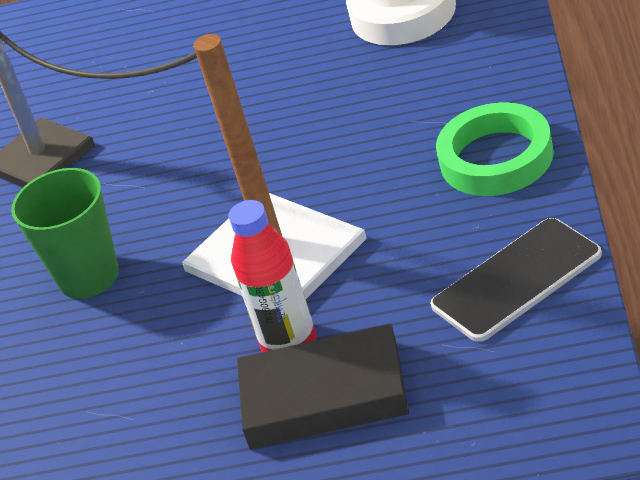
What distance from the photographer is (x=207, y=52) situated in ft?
4.813

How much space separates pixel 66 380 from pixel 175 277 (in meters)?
0.145

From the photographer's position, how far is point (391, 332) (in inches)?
58.60

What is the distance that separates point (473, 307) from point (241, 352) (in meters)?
0.205

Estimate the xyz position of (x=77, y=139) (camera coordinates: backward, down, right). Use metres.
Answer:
(-1.811, -0.102, -0.246)

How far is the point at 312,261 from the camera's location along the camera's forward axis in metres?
1.592

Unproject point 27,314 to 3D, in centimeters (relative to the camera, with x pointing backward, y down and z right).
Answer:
(-164.8, 6.9, -27.0)

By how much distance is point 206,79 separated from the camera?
4.887 ft

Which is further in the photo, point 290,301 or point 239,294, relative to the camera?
point 239,294

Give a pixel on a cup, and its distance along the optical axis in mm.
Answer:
(75, 241), 1592 mm

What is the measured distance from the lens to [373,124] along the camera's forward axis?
174.6 cm

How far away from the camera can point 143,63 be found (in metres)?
1.914

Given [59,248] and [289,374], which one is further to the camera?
[59,248]

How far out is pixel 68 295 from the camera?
165.1 centimetres

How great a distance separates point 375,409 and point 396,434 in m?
0.026

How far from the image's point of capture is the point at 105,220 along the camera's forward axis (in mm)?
1617

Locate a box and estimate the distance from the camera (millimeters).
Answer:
(321, 386), 1460 millimeters

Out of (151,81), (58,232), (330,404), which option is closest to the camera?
(330,404)

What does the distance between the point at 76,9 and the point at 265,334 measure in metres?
0.661
